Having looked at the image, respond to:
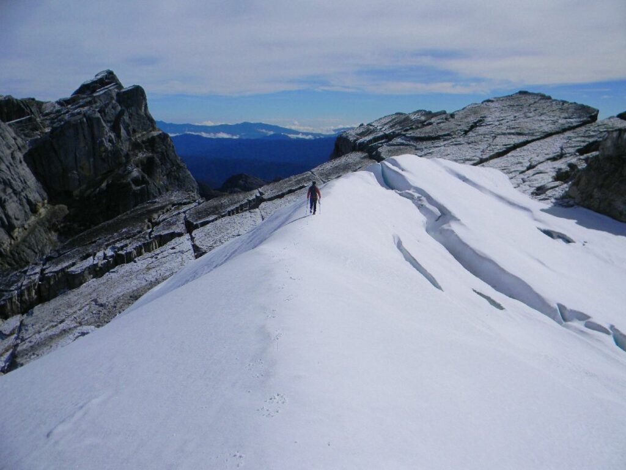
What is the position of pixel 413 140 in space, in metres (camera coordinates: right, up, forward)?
(8.83, 8.30, 31.69)

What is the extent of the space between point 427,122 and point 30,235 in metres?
39.2

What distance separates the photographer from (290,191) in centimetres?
2536

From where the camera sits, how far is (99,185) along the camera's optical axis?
3981 centimetres

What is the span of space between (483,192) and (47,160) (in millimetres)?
41883

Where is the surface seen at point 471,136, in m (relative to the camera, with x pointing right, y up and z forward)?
(13.37, 8.27, 30.39)

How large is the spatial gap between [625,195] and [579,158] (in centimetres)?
579

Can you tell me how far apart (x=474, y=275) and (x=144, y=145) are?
43256 mm

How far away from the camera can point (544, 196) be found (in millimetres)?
21250

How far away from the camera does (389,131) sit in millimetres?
34875

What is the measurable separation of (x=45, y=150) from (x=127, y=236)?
24567mm

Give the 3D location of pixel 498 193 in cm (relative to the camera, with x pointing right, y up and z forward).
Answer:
(1050, 234, 2042)

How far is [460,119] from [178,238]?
28129 mm

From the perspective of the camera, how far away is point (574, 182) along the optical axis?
2042cm

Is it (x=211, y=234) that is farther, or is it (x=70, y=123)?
(x=70, y=123)

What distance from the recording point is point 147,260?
1962cm

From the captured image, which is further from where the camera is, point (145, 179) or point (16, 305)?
point (145, 179)

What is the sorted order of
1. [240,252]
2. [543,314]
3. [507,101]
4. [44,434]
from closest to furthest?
1. [44,434]
2. [543,314]
3. [240,252]
4. [507,101]

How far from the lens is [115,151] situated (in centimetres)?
4053

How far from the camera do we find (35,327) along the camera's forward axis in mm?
16297

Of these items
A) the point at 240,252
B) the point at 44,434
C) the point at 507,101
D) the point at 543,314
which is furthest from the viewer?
the point at 507,101

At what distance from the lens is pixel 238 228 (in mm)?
21172

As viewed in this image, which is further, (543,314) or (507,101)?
(507,101)
